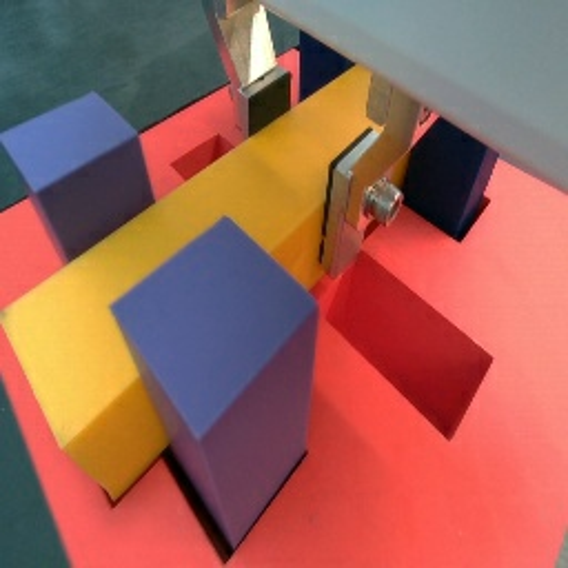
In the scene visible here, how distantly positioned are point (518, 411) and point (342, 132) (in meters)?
0.097

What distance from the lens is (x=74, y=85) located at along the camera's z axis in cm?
27.0

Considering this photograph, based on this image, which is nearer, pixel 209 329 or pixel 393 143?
pixel 209 329

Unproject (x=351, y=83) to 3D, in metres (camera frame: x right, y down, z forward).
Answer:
(0.033, -0.068, 0.155)

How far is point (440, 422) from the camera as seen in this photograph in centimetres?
16.1

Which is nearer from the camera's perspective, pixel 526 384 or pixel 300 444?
pixel 300 444

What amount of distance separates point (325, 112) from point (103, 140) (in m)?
0.085

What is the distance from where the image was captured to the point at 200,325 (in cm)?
6.5

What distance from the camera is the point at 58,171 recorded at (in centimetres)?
9.3

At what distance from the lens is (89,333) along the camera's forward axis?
0.087 meters

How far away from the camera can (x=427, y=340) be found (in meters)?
0.148

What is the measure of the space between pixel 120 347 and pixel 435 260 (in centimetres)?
12.8

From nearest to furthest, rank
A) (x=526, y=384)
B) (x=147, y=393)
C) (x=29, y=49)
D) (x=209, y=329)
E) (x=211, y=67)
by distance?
(x=209, y=329)
(x=147, y=393)
(x=526, y=384)
(x=29, y=49)
(x=211, y=67)

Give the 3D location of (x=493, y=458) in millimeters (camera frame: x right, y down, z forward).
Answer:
(68, 40, 108)

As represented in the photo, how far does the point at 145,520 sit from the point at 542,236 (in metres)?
0.183

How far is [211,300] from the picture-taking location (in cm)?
6.8

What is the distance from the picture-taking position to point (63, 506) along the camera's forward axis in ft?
0.327

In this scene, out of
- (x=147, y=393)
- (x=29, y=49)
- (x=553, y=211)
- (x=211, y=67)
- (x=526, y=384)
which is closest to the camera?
(x=147, y=393)

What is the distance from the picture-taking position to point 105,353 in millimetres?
84

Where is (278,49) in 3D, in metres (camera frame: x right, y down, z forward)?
(0.001, -0.193, 0.375)

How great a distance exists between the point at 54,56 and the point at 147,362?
289 millimetres

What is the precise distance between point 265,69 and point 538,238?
0.134 m

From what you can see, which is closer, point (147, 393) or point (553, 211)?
point (147, 393)
